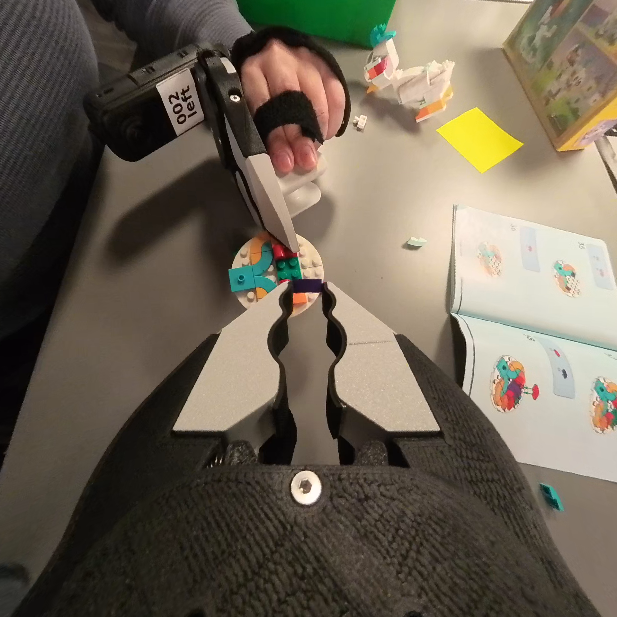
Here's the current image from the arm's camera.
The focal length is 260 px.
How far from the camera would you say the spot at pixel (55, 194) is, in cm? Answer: About 21.8 centimetres
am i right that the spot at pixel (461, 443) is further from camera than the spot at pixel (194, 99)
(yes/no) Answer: No
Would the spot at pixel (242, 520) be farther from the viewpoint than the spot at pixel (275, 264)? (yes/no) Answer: No
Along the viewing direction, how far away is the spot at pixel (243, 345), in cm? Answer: About 9.1 centimetres
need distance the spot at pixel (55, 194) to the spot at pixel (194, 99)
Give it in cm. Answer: About 14.2 centimetres
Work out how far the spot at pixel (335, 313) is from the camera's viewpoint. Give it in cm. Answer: About 10.7 centimetres
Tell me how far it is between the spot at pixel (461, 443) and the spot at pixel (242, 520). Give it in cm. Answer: About 5.1 centimetres
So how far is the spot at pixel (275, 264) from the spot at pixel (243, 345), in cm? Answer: About 9.7 centimetres
